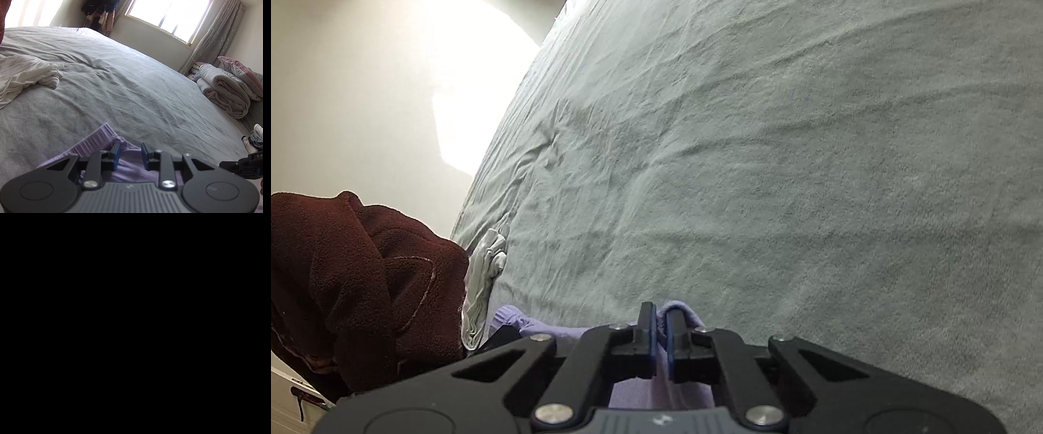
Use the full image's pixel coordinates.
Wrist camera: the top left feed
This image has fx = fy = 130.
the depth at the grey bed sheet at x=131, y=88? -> Close to 37.7 cm.
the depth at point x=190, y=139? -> Close to 28.4 cm.
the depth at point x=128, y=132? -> Close to 21.1 cm.
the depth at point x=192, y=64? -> Close to 212.6 cm.
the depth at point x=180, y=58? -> Close to 229.2 cm.
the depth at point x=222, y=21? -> Close to 166.0 cm.
